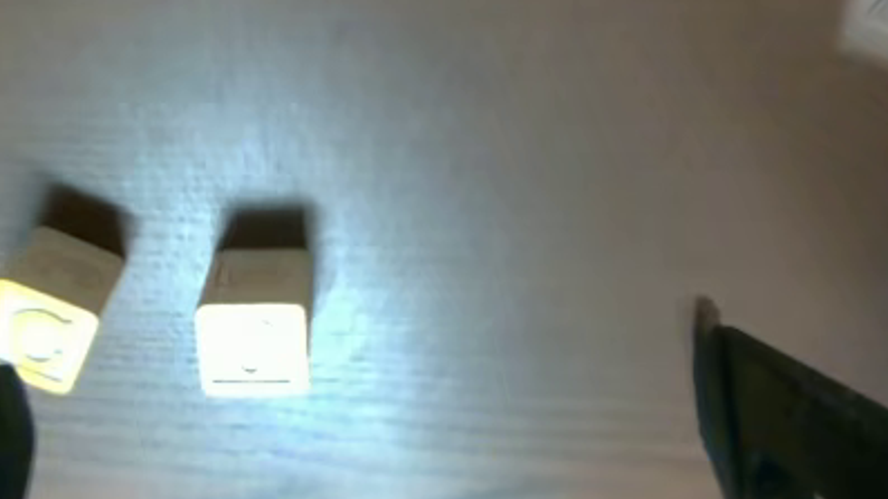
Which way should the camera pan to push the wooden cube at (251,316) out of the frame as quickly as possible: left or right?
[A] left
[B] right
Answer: B
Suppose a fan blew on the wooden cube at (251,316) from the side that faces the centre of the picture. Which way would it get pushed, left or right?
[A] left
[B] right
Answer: A
